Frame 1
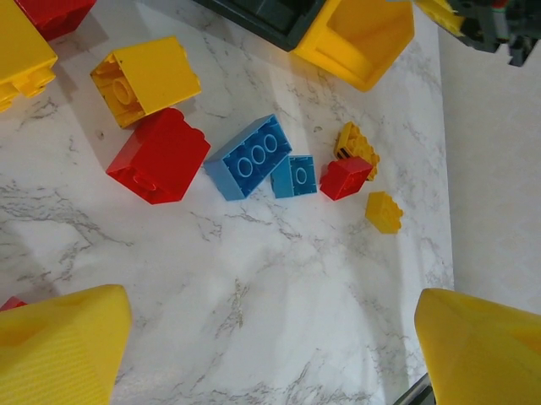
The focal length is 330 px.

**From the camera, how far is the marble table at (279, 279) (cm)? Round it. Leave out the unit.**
27

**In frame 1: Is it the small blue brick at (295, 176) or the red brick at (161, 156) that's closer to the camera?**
red brick

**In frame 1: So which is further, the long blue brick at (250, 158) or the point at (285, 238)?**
point at (285, 238)

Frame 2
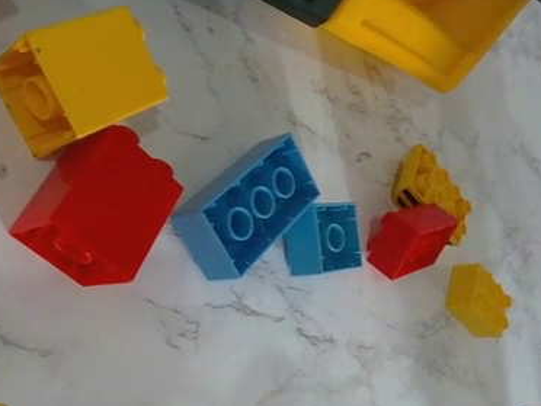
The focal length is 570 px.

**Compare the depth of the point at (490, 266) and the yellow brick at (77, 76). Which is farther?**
point at (490, 266)

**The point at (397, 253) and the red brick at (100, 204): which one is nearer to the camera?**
red brick at (100, 204)

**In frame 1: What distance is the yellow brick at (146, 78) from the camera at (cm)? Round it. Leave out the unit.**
16

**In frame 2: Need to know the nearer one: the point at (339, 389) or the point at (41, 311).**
point at (41, 311)

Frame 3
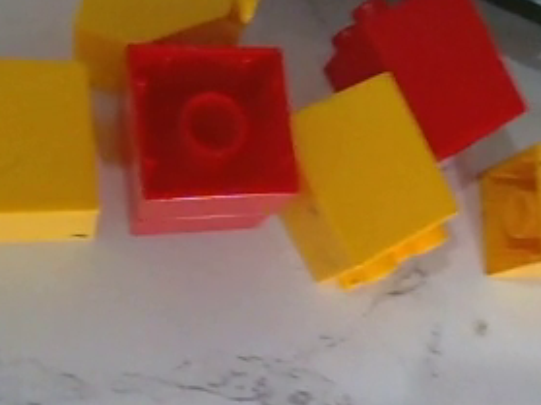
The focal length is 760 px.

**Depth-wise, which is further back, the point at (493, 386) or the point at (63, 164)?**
point at (493, 386)

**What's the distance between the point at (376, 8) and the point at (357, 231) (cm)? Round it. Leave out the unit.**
6

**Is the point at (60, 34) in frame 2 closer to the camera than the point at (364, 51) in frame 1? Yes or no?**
Yes.

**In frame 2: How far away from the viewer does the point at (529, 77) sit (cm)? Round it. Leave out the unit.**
54

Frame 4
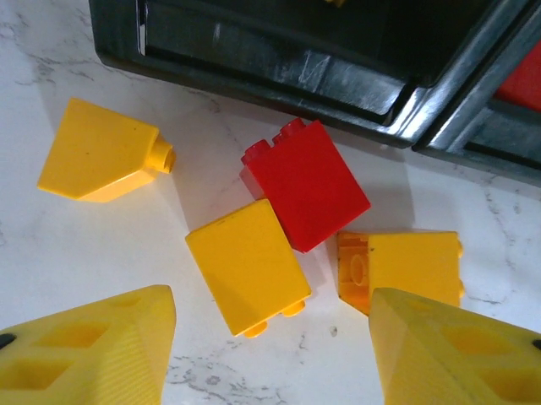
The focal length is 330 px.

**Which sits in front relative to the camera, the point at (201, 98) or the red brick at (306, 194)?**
red brick at (306, 194)

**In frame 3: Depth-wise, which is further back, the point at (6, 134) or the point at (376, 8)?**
point at (376, 8)

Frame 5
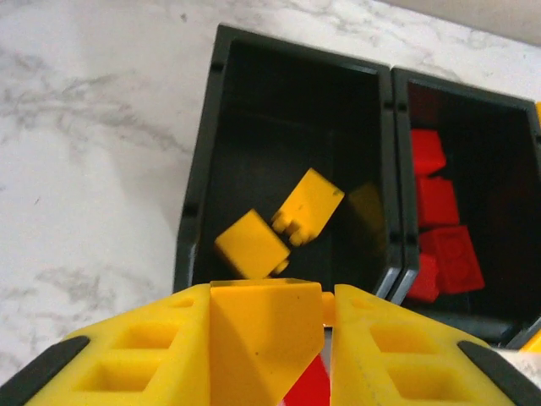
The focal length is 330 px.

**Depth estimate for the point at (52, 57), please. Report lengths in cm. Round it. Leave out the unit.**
26

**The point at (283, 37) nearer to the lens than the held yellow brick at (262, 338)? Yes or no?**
No.

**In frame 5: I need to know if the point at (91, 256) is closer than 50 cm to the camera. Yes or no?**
Yes.

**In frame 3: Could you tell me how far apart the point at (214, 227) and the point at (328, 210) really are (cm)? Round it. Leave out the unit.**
3

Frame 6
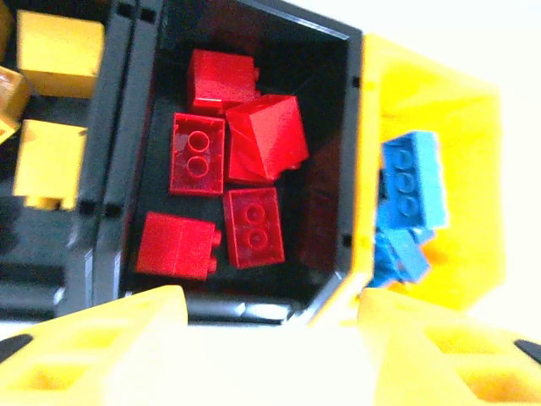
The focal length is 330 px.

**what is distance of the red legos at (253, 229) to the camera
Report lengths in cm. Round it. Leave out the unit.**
21

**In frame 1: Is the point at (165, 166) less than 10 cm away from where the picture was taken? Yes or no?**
No.

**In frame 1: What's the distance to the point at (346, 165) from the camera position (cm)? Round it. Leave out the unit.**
30

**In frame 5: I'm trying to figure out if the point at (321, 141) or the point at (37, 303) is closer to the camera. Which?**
point at (37, 303)

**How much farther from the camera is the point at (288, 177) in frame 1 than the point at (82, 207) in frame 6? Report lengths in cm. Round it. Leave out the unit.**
12

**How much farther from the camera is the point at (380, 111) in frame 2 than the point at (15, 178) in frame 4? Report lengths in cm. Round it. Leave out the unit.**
22

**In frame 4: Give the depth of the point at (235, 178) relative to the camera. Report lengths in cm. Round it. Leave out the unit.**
15

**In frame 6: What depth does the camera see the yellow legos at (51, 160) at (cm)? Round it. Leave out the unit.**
17

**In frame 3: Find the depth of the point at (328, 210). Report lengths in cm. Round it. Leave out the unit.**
18

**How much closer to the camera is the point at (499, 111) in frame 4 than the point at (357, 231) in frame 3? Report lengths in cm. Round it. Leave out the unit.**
6

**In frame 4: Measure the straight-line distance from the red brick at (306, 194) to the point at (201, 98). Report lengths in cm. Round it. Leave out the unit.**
7

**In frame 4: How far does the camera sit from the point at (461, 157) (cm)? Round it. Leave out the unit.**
13

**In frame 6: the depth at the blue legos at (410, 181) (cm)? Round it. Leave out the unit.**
22

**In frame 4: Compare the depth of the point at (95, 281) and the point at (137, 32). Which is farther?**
point at (95, 281)

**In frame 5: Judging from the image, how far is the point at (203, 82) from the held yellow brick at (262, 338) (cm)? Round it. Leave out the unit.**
25

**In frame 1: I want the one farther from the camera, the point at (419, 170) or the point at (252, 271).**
point at (419, 170)

